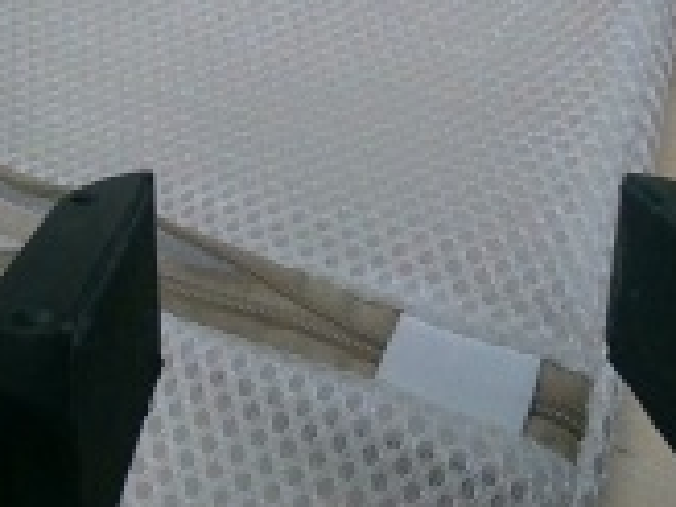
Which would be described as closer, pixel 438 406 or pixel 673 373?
pixel 673 373

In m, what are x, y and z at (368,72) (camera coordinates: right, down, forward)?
(0.007, -0.039, 0.191)

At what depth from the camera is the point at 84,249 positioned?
83mm

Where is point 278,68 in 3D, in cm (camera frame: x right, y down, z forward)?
(-1.3, -4.1, 19.3)

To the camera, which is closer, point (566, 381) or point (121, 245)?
point (121, 245)

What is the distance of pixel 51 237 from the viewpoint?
8.6 cm

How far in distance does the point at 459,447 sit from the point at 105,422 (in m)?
0.074

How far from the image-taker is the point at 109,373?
8.0 cm

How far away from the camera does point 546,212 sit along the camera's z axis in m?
0.168

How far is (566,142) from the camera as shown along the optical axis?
178mm

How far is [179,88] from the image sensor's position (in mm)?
192

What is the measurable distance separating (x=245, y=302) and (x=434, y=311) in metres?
0.033

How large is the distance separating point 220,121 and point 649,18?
0.095 meters

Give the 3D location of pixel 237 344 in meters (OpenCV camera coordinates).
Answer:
(-0.017, 0.015, 0.153)

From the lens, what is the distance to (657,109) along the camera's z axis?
7.17 inches

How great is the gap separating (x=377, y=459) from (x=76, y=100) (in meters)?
0.104

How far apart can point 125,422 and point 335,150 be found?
4.02 inches

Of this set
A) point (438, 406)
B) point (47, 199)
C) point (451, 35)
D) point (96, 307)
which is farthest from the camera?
point (451, 35)

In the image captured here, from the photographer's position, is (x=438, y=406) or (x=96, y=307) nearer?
(x=96, y=307)

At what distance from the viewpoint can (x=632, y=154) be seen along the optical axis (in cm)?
17.6

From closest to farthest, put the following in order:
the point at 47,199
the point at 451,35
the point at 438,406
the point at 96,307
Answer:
the point at 96,307, the point at 438,406, the point at 47,199, the point at 451,35

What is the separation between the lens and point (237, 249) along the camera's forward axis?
0.536ft

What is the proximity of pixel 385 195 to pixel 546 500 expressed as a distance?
0.062 metres
